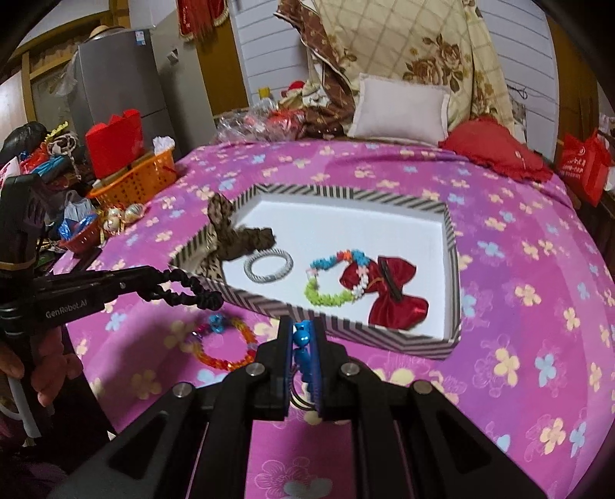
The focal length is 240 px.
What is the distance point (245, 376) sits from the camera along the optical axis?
0.242 feet

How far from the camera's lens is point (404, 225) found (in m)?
0.309

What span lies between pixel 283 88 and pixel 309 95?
0.270 metres

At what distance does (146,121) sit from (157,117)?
9.4 cm

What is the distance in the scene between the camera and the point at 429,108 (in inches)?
26.79

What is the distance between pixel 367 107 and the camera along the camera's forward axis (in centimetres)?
80.1

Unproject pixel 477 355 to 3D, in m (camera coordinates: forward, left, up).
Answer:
(0.157, -0.166, -0.086)

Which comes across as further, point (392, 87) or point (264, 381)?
point (392, 87)

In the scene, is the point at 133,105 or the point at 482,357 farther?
the point at 133,105

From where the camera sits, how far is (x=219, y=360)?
199 millimetres

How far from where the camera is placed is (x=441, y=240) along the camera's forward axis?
277mm

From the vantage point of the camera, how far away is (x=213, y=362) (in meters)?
0.198

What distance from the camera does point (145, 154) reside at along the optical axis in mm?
578

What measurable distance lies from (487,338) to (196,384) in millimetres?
286

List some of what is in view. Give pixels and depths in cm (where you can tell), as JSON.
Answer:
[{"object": "blue bead bracelet", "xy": [302, 346]}, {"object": "orange-and-red bead bracelet", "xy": [225, 344]}, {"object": "orange basket", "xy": [135, 184], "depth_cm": 55.2}]

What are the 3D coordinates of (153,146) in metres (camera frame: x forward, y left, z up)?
(0.625, 0.491, 0.397)

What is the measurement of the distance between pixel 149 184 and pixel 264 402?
0.759 m

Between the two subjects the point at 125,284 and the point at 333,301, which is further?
the point at 333,301
